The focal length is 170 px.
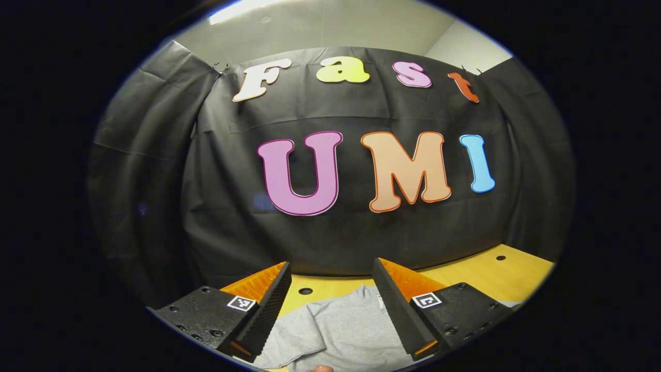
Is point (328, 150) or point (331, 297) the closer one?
point (331, 297)

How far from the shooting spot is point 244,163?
587 millimetres

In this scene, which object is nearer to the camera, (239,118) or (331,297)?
(331,297)

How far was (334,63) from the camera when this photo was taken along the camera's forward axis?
585 millimetres

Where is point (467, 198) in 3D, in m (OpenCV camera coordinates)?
(0.512, 0.048, 0.456)

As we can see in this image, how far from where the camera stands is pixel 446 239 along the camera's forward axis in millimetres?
462

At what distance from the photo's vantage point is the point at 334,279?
537 millimetres

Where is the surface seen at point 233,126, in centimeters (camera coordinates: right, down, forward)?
(-43.1, -30.6, 60.0)

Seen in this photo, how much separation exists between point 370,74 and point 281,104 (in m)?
0.42

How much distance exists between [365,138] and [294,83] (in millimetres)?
450

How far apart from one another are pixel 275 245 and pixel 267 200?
0.20 m

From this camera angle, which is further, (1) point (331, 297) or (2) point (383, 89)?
(2) point (383, 89)

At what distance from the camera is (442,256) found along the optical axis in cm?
45.9

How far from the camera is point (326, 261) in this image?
21.90 inches

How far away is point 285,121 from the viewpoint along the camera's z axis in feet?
1.91

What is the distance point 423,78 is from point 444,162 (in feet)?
1.65

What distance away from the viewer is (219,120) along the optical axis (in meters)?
0.59

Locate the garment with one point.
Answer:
[341, 330]
